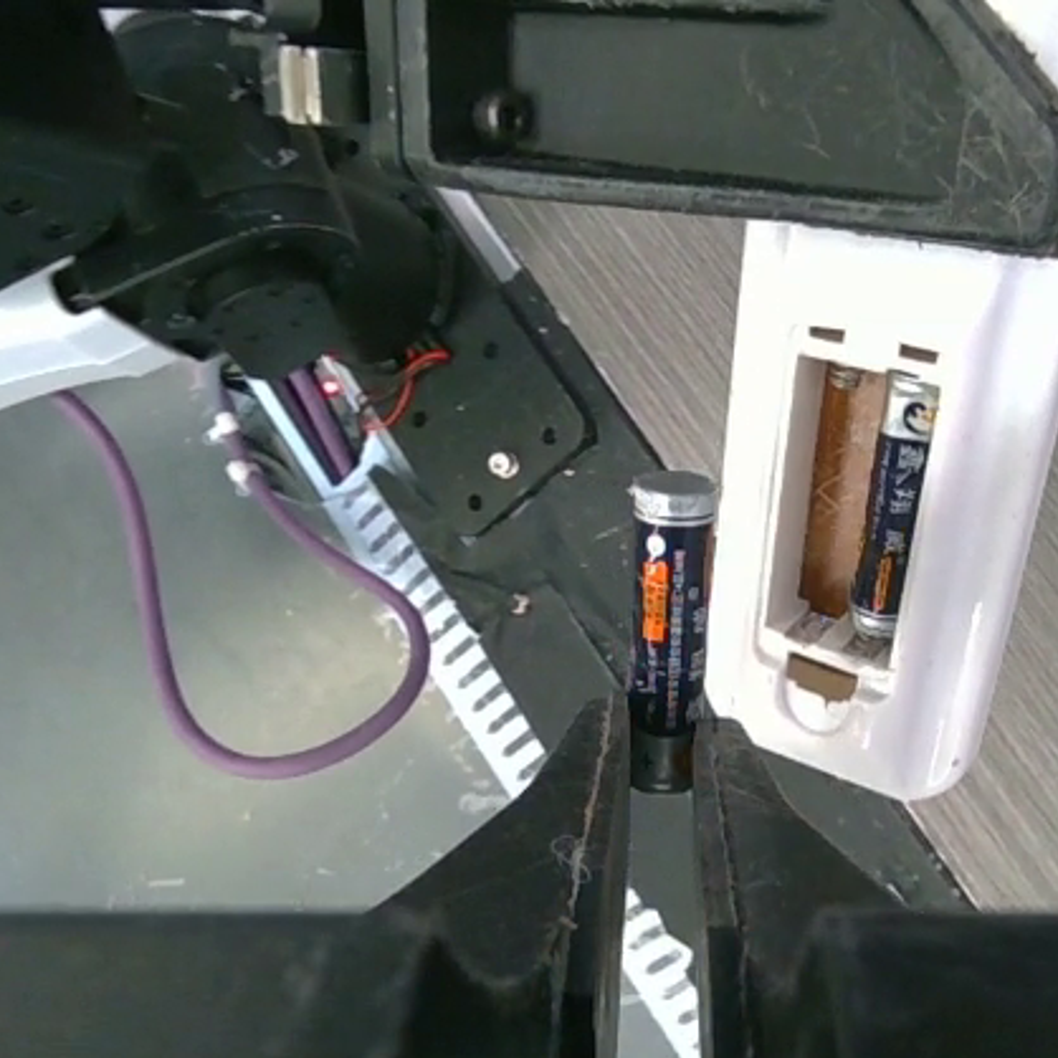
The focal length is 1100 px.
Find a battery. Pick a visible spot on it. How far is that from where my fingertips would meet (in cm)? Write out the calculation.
Where the fingertips would meet: at (661, 735), depth: about 14.9 cm
Battery: at (912, 398), depth: about 15.2 cm
Ahead = object depth - fingertip depth = 15.2 - 14.9 = 0.3 cm
Right of the fingertips: about 3.5 cm
Down from the fingertips: about -4.6 cm
Straight-line distance = sqrt(ahead^2 + right^2 + down^2) = sqrt(0.3^2 + 3.5^2 + (-4.6)^2) = 5.8 cm
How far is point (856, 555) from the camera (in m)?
0.169
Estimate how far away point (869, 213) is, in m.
0.131
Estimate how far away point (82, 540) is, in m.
0.501
